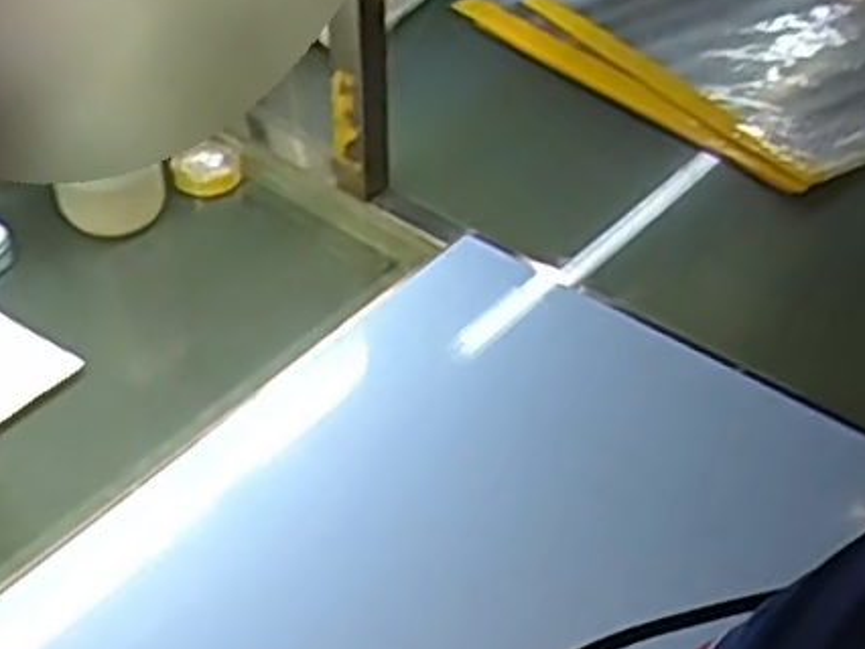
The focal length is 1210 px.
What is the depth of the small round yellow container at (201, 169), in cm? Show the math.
Opposite edges: (168, 169), (242, 169)
Actual size: about 5.8 cm
Size in the image = 242 - 168 = 74 px
Depth = focal length * actual size / size in the image = 1210 * 5.8 / 74 = 94.8 cm
